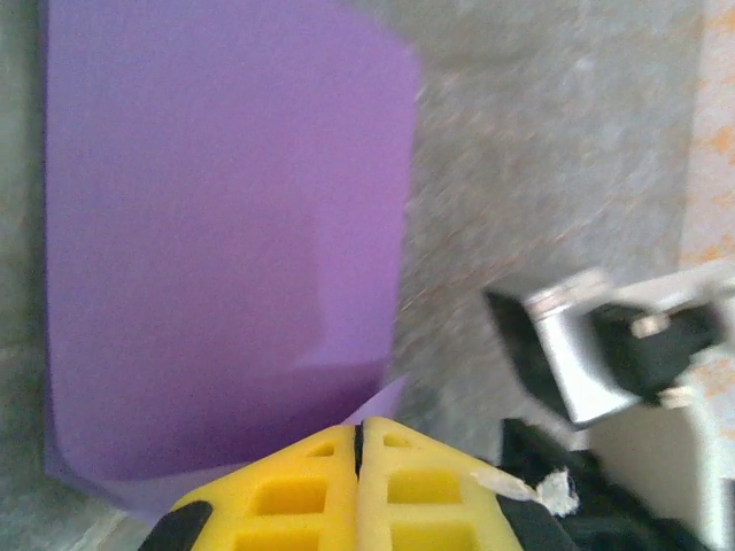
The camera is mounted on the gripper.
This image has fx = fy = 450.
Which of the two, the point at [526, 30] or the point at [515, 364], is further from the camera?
Looks like the point at [526, 30].
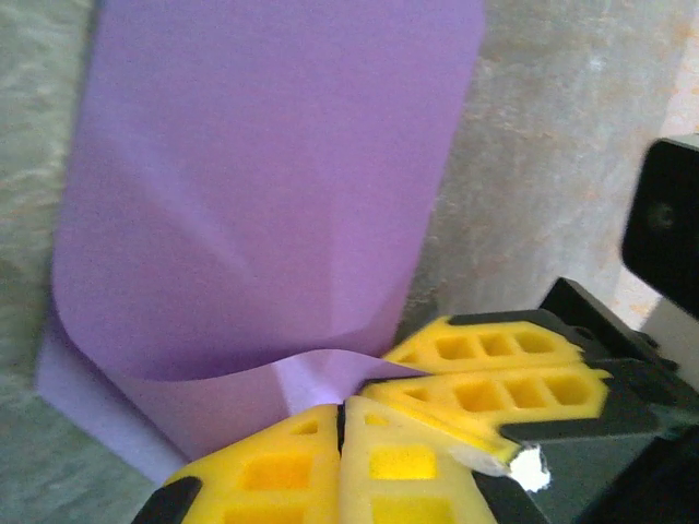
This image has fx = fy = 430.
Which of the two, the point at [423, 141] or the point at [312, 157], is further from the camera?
Looks like the point at [423, 141].
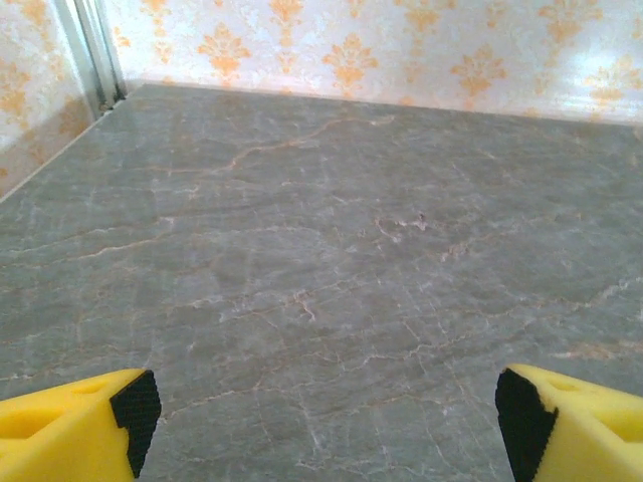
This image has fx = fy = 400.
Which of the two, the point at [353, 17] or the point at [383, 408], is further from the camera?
Looks like the point at [353, 17].
